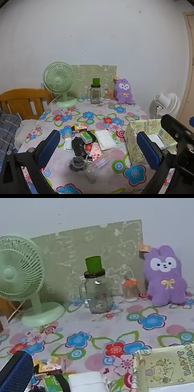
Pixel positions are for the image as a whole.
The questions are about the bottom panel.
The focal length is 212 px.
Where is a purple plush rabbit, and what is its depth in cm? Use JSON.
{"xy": [164, 278], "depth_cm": 68.8}
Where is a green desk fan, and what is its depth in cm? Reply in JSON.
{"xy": [14, 274], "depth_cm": 57.2}
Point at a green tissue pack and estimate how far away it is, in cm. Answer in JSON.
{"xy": [56, 386], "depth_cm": 36.5}
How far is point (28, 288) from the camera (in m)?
0.616
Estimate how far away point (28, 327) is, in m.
0.685
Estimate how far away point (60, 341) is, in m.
0.581
